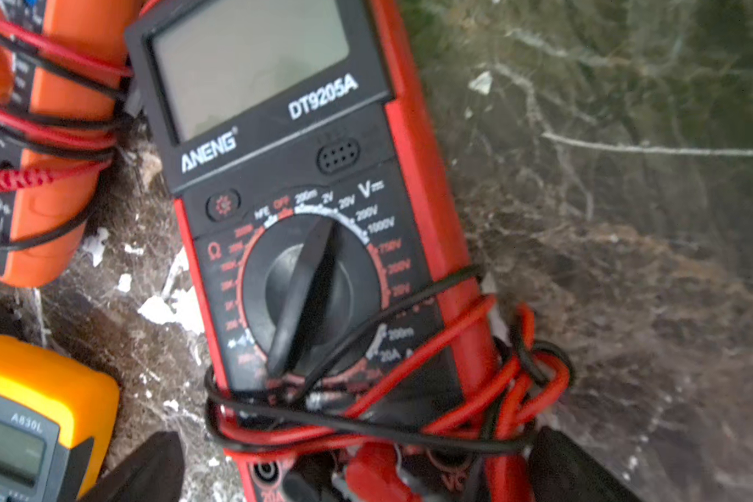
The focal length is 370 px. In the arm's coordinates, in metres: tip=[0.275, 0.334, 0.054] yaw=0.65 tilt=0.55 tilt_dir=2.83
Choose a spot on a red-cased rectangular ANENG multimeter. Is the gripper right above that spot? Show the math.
Red-cased rectangular ANENG multimeter: pixel (275, 71)
Where the gripper would land: (356, 453)
Gap right in the picture ≈ -0.026 m
Gap up in the picture ≈ 0.096 m
Picture right, in the arm's axes = (cos(yaw), sin(yaw)) = (cos(0.65), sin(0.65)) = (0.796, 0.605)
Picture up, in the arm's axes = (-sin(yaw), cos(yaw)) = (-0.605, 0.796)
Move = gap right * picture right + gap up * picture up = -0.026 * (0.796, 0.605) + 0.096 * (-0.605, 0.796) = (-0.079, 0.061) m
Goal = tip + move = (0.275, 0.334) + (-0.079, 0.061) = (0.196, 0.395) m
Length of the move = sqrt((-0.079)^2 + 0.061^2) = 0.100 m
Lined up (within 0.02 m)? 0.100 >= 0.02, so no
